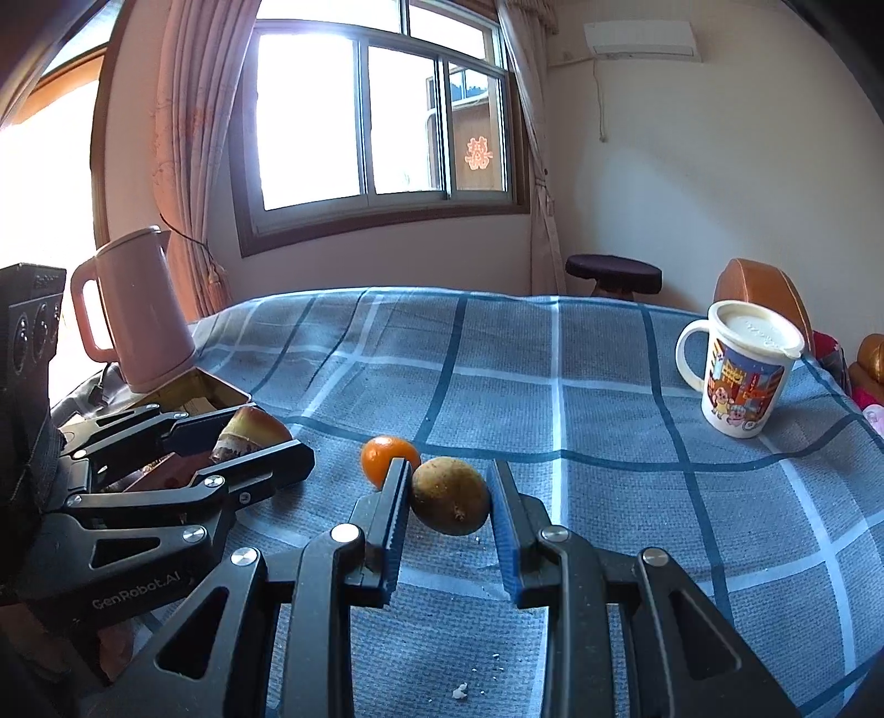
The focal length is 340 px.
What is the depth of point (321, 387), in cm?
30.9
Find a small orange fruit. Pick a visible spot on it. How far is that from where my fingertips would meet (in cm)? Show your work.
Where the fingertips would meet: at (448, 474), depth ≈ 12.9 cm
Small orange fruit: at (379, 449), depth ≈ 20.0 cm
Ahead = object depth − fingertip depth = 20.0 − 12.9 = 7.1 cm
Right of the fingertips ≈ -4.1 cm
Down from the fingertips ≈ 0.5 cm
Straight-line distance = √(ahead² + right² + down²) = √(7.1² + (-4.1)² + 0.5²) = 8.2 cm
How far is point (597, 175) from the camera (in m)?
1.849
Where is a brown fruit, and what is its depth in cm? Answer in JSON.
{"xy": [449, 495], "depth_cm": 10.1}
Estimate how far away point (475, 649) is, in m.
0.116
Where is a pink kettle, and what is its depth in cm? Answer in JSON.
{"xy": [161, 352], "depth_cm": 35.6}
